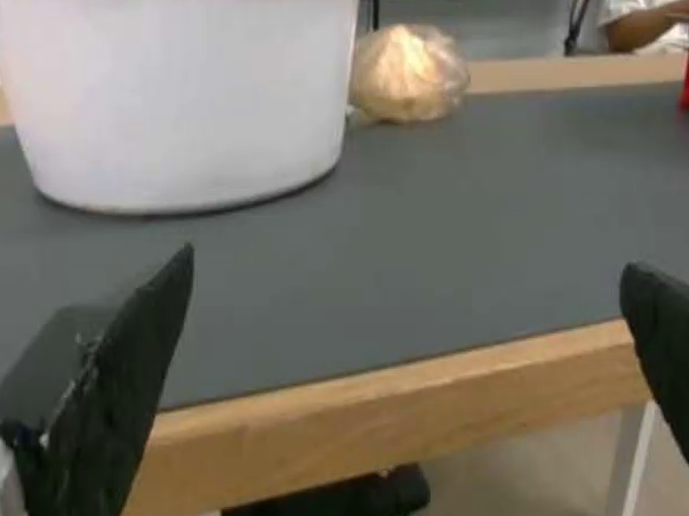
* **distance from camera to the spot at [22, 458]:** 8 cm.
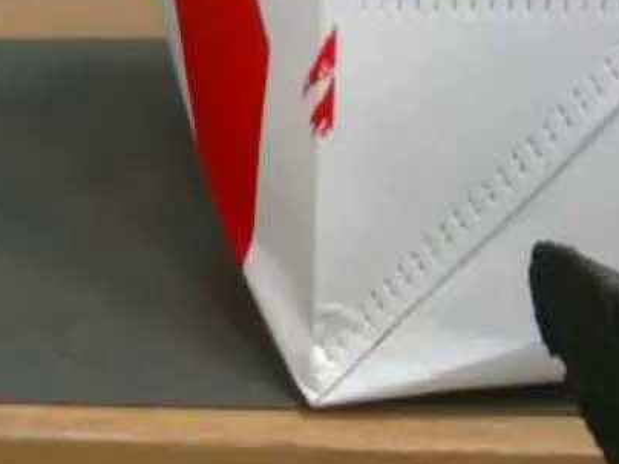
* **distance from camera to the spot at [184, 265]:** 33 cm.
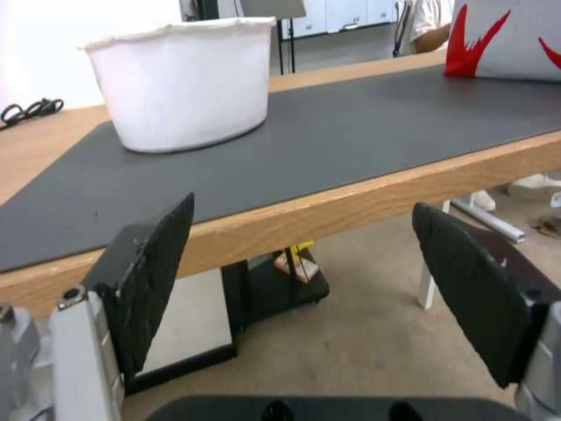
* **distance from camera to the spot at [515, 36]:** 40 cm.
